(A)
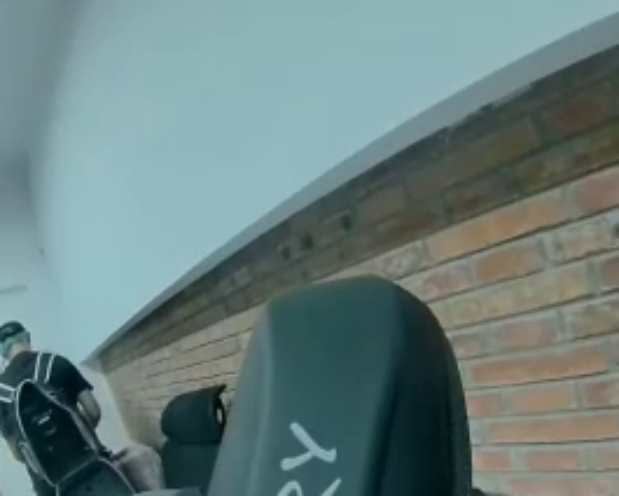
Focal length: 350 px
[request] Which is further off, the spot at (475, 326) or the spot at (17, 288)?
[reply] spot at (17, 288)
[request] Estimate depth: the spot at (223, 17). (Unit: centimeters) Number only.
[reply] 69.0
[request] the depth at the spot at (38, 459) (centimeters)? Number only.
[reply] 115.6
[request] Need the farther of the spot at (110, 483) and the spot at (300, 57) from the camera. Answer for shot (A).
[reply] spot at (110, 483)
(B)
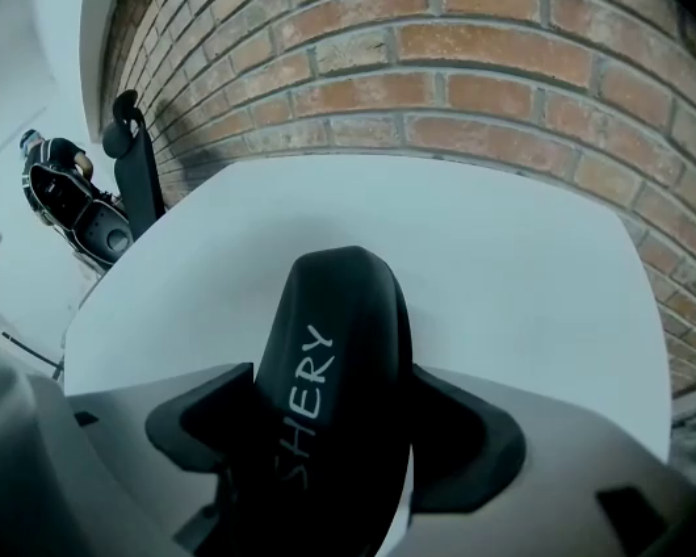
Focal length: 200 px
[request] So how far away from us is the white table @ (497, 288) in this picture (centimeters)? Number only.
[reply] 14.4
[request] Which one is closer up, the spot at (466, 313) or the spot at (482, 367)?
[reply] spot at (482, 367)
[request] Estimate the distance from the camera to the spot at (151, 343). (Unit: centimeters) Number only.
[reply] 15.7
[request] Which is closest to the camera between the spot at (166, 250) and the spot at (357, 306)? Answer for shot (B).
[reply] spot at (357, 306)
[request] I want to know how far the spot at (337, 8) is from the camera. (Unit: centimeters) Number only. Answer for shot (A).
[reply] 51.2
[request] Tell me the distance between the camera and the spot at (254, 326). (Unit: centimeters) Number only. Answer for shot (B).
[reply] 15.8
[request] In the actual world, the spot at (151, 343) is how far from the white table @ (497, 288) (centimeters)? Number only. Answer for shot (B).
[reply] 34.6
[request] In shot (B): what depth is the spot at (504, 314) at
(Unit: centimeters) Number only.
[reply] 13.1
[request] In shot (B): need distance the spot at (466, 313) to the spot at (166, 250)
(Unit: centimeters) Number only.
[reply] 41.7
